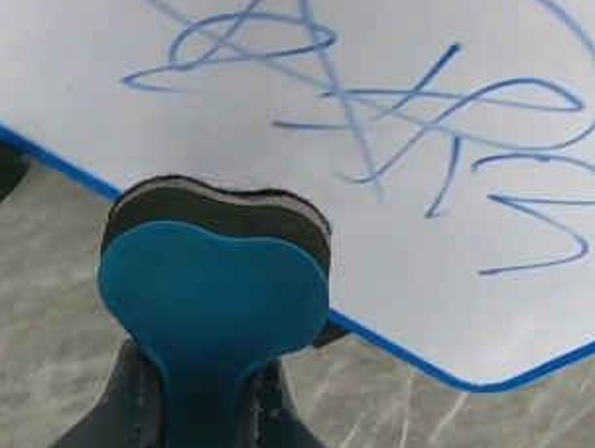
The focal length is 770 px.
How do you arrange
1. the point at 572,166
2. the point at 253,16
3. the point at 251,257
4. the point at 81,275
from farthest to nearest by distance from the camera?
the point at 81,275 → the point at 572,166 → the point at 253,16 → the point at 251,257

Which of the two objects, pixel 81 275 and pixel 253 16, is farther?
pixel 81 275

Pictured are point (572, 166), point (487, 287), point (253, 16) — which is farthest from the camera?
point (487, 287)

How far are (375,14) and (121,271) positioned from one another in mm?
116

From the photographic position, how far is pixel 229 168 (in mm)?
244

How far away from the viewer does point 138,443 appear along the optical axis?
95mm

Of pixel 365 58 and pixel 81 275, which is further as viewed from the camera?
pixel 81 275

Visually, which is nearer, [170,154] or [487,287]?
[170,154]

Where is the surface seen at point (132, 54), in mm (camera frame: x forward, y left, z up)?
(216, 46, 47)

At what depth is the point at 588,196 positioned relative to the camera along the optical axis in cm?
24.2

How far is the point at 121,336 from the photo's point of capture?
1.024ft

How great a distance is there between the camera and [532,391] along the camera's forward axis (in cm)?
41.9

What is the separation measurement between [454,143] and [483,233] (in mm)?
41

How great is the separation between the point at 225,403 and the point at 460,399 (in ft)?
0.982

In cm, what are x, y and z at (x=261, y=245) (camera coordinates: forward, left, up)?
(11.5, 0.6, -0.3)

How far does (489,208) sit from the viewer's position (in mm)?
249

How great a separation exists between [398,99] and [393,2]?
30 mm

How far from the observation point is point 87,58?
0.217m

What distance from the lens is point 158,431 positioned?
10.5cm

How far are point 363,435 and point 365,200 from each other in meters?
0.175

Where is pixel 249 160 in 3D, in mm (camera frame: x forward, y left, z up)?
(241, 15, 19)

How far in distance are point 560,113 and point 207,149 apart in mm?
102

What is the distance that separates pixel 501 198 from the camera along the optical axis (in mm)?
245
